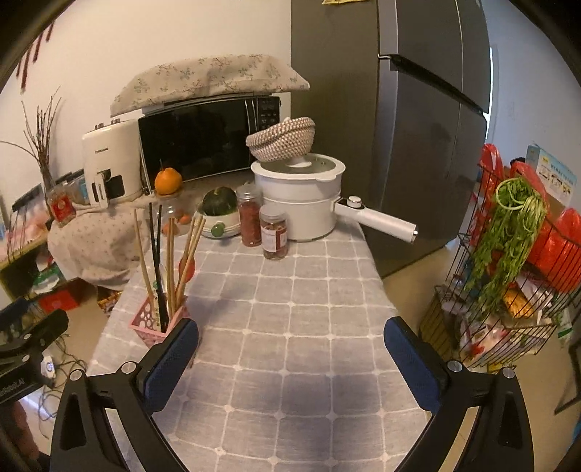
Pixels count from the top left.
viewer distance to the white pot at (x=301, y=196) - 48 centimetres
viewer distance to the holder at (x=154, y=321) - 30 centimetres
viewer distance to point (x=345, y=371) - 30 centimetres
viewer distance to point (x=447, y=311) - 47 centimetres
